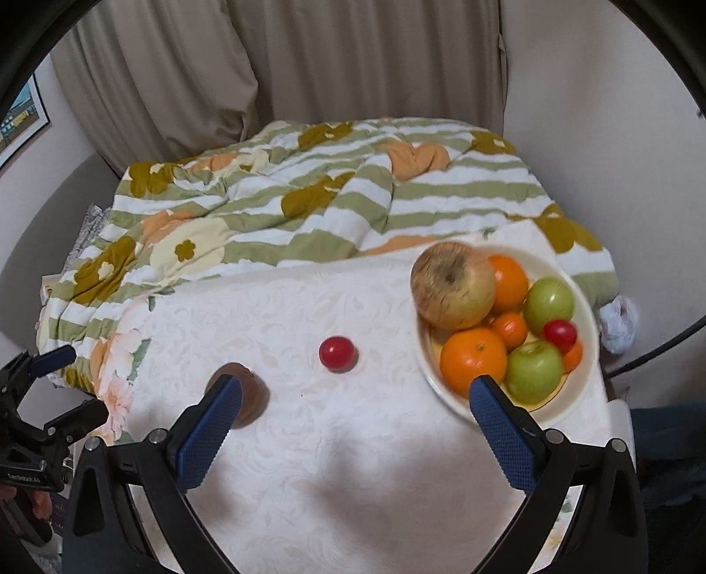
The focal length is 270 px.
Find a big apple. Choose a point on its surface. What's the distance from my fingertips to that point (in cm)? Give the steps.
Where the fingertips would meet: pixel (356, 376), depth ~ 12.9 cm
Big apple: pixel (452, 285), depth ~ 19.0 cm
Forward = object depth - fingertip depth = 19.0 - 12.9 = 6.1 cm
Right of the fingertips ~ 7.2 cm
Down from the fingertips ~ -4.8 cm
Total distance = sqrt(forward**2 + right**2 + down**2) = sqrt(6.1**2 + 7.2**2 + (-4.8)**2) = 10.6 cm
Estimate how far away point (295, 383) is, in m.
0.247
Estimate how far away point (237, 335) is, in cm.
28.4
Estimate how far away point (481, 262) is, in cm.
18.8
